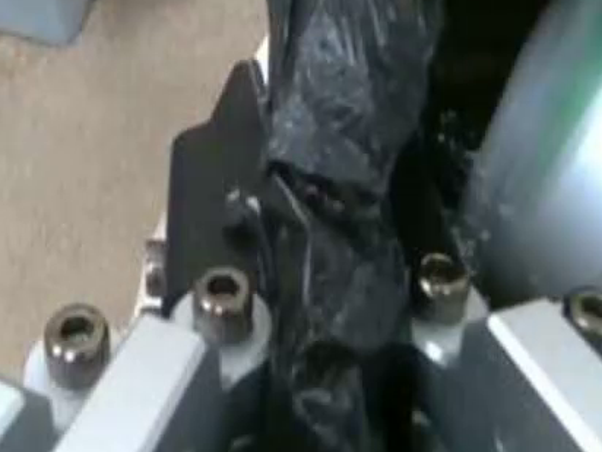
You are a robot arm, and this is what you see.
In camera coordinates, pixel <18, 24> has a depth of 52.6 cm.
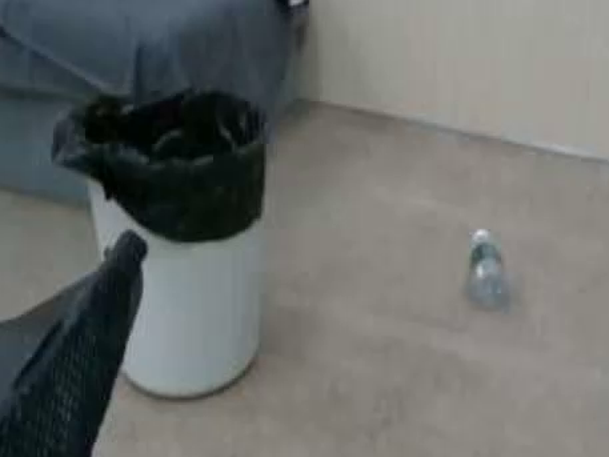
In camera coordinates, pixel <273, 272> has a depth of 115.1 cm.
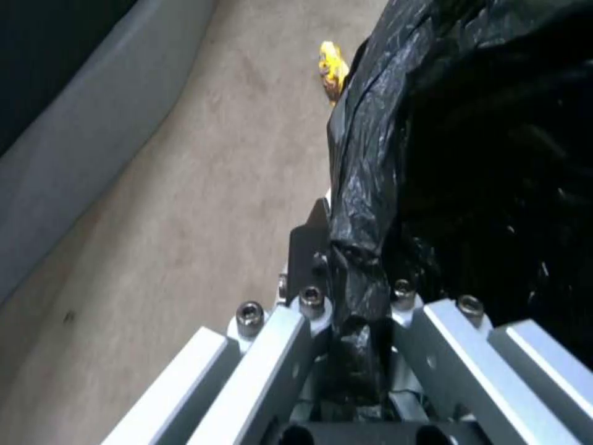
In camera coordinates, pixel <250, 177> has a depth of 63.8 cm.
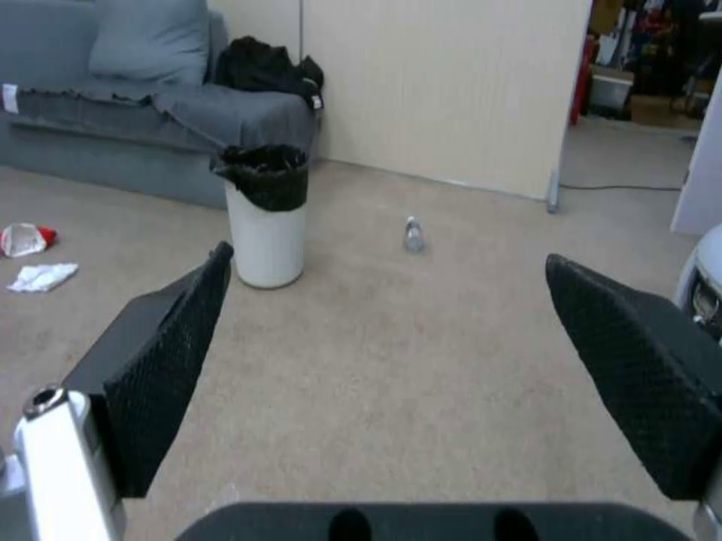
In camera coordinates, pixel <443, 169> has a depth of 186.8 cm.
